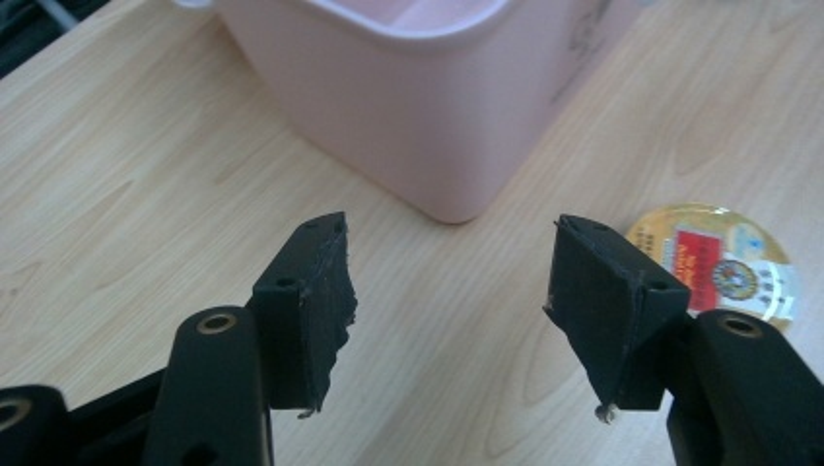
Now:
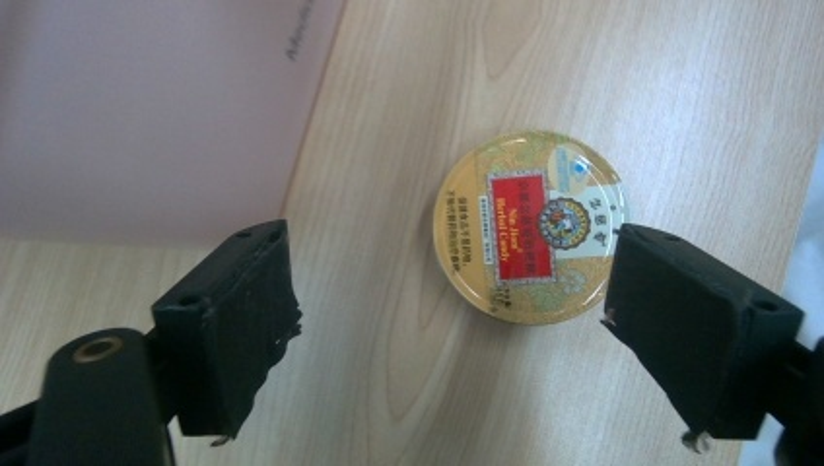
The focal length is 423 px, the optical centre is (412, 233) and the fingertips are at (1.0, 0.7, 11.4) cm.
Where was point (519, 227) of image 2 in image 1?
[694, 270]
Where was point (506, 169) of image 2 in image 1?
[691, 226]
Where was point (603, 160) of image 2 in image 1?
[778, 245]
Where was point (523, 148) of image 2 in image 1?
[708, 216]
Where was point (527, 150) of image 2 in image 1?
[711, 219]
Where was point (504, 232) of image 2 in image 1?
[680, 269]
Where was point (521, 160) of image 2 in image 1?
[706, 224]
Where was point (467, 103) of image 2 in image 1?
[654, 184]
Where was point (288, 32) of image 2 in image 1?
[557, 86]
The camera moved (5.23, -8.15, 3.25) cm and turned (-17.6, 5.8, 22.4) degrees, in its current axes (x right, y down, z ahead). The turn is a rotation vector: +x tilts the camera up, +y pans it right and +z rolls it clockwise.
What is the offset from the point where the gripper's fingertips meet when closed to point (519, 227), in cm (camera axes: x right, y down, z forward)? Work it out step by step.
Match in image 1: (694, 270)
Lens distortion: small
With the camera's turn undone = (694, 270) rotated by (17.6, -5.8, -22.4) degrees = (619, 40)
Parallax in y = 40 − 227 = -187 px
Pixels from centre = 40 − 233 = -193 px
Depth = (focal length × move down − pixels from centre × move ahead) ÷ parallax = (423 × (-8.15) − (-193) × 3.25) ÷ (-187) = (-3447.45 − (-627.25)) ÷ (-187) = -2820.2 ÷ (-187) = 15.1 cm
Right of the camera = (x − centre x) × depth ÷ focal length = (519 − 412) × 15.1 ÷ 423 = 3.8 cm
Down from the camera = (y − centre y) × depth ÷ focal length = (227 − 233) × 15.1 ÷ 423 = -0.2 cm
Offset = (right, down, depth) − fingertips = (3.8, -0.2, 15.1) − (1.0, 0.7, 11.4) = (2.8, -0.9, 3.7) cm
Would closing now pinch that exact spot? no
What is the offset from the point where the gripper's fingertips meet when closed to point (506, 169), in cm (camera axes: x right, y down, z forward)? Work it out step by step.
Match in image 1: (691, 226)
Lens distortion: small
With the camera's turn undone = (691, 226) rotated by (17.6, -5.8, -22.4) degrees = (606, -6)
Parallax in y = -6 − 169 = -175 px
Pixels from centre = -6 − 233 = -239 px
Depth = (focal length × move down − pixels from centre × move ahead) ÷ parallax = (423 × (-8.15) − (-239) × 3.25) ÷ (-175) = (-3447.45 − (-776.75)) ÷ (-175) = -2670.7 ÷ (-175) = 15.3 cm
Right of the camera = (x − centre x) × depth ÷ focal length = (506 − 412) × 15.3 ÷ 423 = 3.4 cm
Down from the camera = (y − centre y) × depth ÷ focal length = (169 − 233) × 15.3 ÷ 423 = -2.3 cm
Offset = (right, down, depth) − fingertips = (3.4, -2.3, 15.3) − (1.0, 0.7, 11.4) = (2.4, -3.0, 3.9) cm
Would closing now pinch that exact spot? no
